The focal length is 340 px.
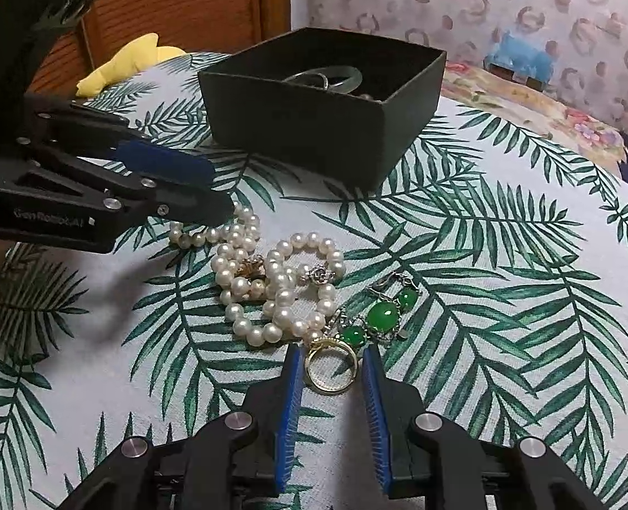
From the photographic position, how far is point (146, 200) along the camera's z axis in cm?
12.2

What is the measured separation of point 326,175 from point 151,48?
2.162 feet

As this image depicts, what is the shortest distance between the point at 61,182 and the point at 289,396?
0.332ft

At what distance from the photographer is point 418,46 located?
0.217 meters

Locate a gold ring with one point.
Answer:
[332,370]

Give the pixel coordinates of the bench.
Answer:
(529, 398)

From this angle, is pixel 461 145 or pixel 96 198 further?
pixel 461 145

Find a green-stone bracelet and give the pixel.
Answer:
(382, 314)

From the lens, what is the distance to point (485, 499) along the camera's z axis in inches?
1.92

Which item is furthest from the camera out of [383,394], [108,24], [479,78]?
[479,78]

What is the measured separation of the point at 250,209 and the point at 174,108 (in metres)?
0.180

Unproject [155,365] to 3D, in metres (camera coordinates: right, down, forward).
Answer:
(-0.068, 0.046, 0.130)

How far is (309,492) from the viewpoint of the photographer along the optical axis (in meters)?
0.098

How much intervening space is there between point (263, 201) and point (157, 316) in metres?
0.085

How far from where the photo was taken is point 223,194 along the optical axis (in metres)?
0.158

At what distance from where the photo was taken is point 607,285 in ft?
0.465

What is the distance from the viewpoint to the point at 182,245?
0.169 m

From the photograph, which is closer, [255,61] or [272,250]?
[272,250]

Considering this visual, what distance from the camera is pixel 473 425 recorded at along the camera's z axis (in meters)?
0.108

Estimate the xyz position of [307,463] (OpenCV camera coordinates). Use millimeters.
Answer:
(-3, 73, 105)
